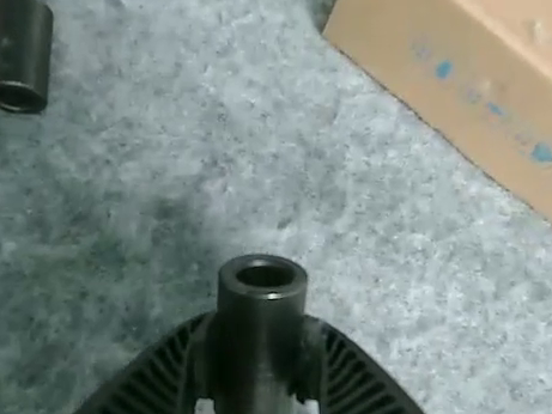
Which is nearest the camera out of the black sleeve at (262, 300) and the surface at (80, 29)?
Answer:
black sleeve at (262, 300)
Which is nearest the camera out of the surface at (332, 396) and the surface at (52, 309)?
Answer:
surface at (332, 396)
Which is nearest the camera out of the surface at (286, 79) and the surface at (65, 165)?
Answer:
surface at (65, 165)
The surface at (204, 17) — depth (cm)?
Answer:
20.6
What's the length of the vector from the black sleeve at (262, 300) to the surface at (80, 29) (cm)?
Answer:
13.4
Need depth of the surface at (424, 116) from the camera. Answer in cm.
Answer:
20.9
